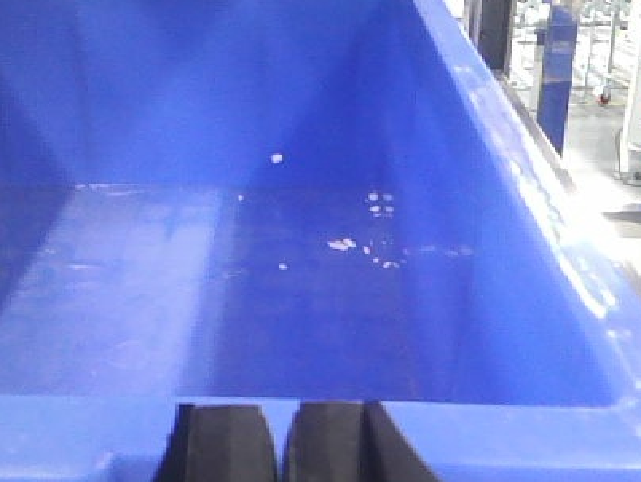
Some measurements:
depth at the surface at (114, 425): 0.14m
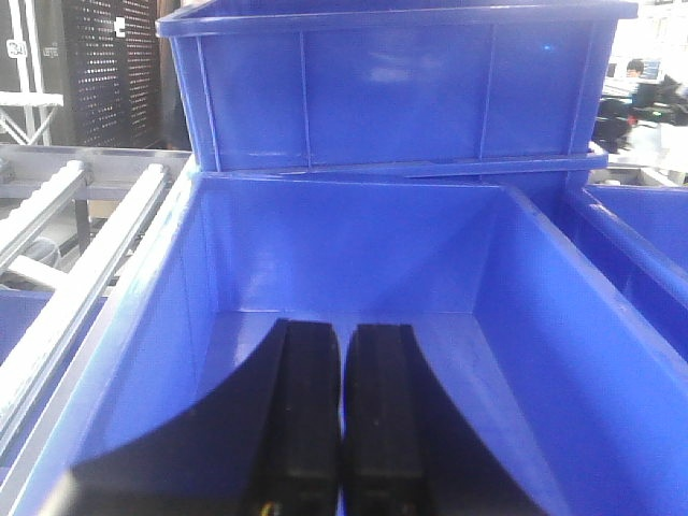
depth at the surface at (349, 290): 0.62m
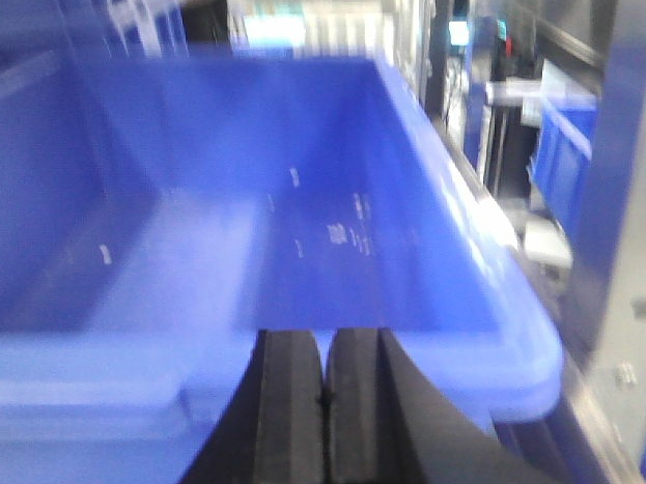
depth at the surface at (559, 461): 0.29m
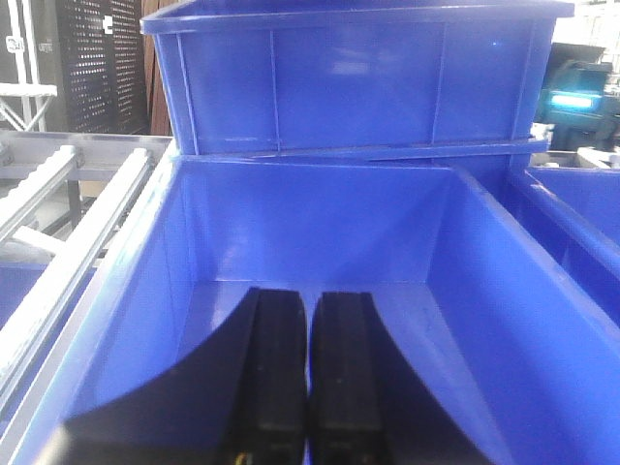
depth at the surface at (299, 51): 0.53m
